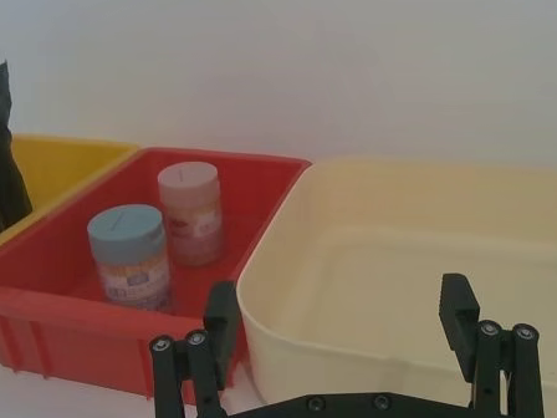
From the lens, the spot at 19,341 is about 31.6 centimeters away.
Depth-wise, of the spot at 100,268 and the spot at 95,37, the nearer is the spot at 100,268.
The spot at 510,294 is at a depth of 38.3 centimeters.
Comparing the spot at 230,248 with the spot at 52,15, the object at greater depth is the spot at 52,15.
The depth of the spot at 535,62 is 43.0 centimeters.
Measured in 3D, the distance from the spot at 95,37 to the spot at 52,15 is 5.3 centimeters.
